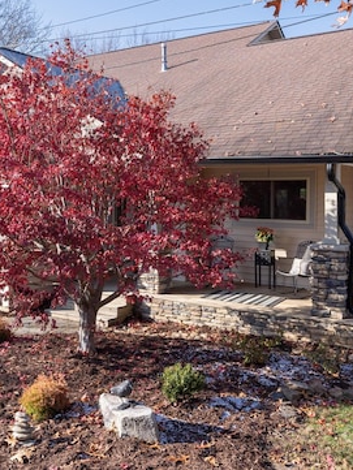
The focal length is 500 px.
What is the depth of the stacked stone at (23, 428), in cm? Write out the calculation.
Edge pixels: (23, 411), (23, 445)
Real size ≈ 29.0 cm
Size in the image = 445 - 411 = 34 px
Depth = focal length * real size / size in the image = 500 * 29.0 / 34 = 426.5 cm
